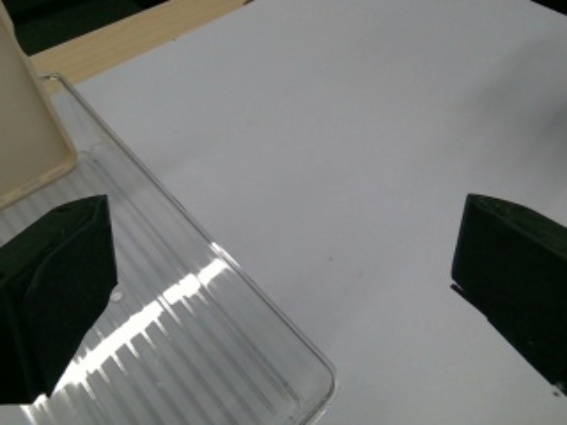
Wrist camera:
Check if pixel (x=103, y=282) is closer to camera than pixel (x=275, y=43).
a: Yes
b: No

a

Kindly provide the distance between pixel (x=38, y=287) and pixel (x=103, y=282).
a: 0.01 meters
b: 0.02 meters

b

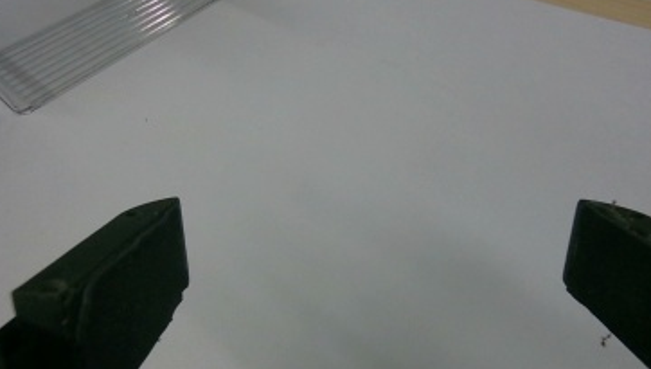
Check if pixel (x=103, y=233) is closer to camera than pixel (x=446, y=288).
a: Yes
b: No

a

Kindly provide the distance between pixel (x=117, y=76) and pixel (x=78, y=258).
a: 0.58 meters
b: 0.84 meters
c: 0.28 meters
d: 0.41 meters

c

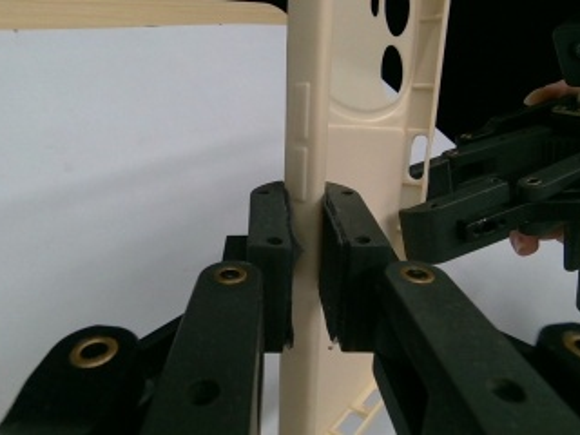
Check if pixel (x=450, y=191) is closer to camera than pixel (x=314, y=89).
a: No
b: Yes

a

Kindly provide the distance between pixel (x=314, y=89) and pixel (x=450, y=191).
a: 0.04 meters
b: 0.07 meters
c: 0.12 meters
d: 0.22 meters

c

